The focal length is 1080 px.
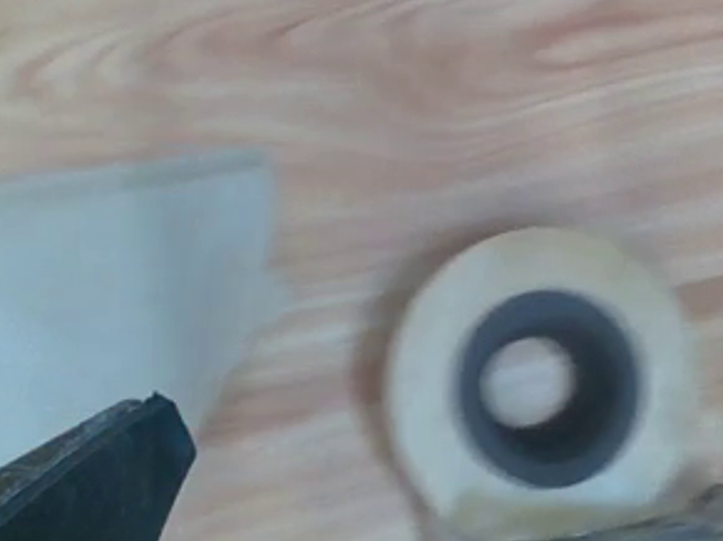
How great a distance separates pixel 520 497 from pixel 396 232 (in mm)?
92

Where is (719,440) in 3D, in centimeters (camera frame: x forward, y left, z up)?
(35.9, -12.4, -5.9)

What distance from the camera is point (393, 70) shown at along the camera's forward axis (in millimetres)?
345

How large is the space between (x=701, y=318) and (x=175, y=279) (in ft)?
0.574

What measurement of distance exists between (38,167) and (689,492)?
234mm

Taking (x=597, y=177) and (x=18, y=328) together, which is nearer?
(x=18, y=328)

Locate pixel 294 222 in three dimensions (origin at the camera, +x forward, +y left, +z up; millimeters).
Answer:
(340, 20, 15)

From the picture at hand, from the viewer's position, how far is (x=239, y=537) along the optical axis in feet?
1.100

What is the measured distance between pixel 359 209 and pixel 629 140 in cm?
9.5

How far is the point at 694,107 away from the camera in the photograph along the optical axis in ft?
1.182

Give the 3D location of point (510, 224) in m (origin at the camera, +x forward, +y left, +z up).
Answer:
(0.350, -0.049, 0.015)

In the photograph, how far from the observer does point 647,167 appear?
14.06 inches

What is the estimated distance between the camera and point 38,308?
0.326m

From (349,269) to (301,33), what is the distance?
75 mm

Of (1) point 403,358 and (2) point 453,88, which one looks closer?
(1) point 403,358

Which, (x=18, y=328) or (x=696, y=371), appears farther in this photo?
(x=696, y=371)

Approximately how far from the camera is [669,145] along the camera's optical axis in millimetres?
359

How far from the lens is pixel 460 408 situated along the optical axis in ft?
1.054

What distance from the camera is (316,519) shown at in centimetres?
33.9

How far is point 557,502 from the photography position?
0.325 metres

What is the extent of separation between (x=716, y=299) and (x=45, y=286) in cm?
21.7
